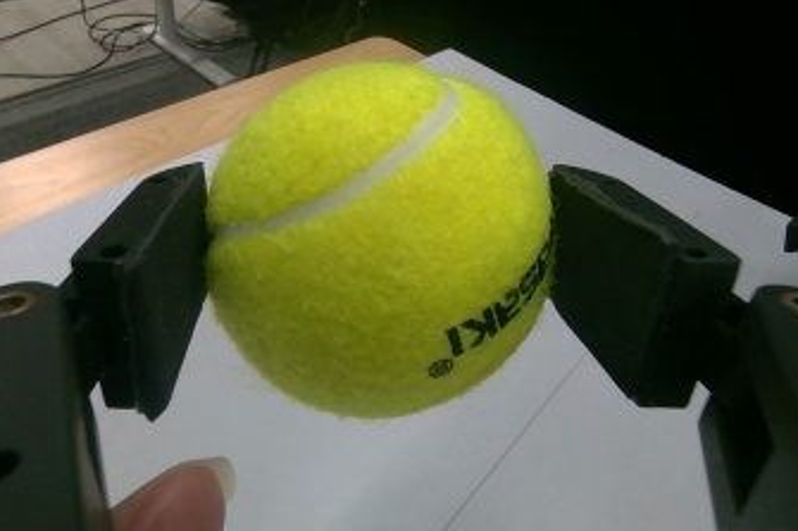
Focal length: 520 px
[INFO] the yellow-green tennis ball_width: 2.1 inches
